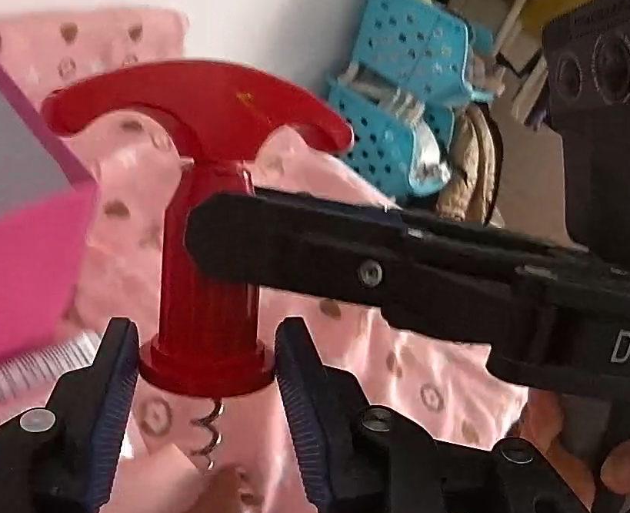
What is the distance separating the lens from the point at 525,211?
4.492 feet

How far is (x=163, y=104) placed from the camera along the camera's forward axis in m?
0.098

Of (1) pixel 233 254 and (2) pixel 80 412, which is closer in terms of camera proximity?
(2) pixel 80 412

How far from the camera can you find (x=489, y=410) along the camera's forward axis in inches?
12.55

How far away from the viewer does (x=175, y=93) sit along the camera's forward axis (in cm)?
9.9

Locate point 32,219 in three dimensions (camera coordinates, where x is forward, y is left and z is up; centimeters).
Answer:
(13.6, 9.2, 1.1)

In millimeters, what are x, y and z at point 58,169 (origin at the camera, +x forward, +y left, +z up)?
(166, 101, 34)

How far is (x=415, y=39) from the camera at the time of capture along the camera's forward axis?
28.84 inches

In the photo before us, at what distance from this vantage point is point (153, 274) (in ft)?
0.865

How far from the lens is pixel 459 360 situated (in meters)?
0.341

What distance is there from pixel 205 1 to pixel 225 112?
463mm

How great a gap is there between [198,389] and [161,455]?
11.2 centimetres

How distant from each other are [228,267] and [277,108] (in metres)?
0.040

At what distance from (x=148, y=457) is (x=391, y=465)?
6.14 inches

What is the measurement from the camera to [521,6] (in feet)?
2.891

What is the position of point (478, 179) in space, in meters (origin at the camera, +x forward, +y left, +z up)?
(1.149, -0.424, 0.181)

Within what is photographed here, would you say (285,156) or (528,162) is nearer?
(285,156)

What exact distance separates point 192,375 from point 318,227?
0.047 meters

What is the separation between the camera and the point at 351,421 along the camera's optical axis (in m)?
0.084

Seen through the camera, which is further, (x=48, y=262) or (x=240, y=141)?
(x=48, y=262)

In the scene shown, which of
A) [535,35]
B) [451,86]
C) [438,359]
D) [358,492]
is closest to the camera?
[358,492]

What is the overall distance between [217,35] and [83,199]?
46.2cm

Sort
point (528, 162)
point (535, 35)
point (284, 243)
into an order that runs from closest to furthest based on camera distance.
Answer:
point (284, 243) → point (535, 35) → point (528, 162)
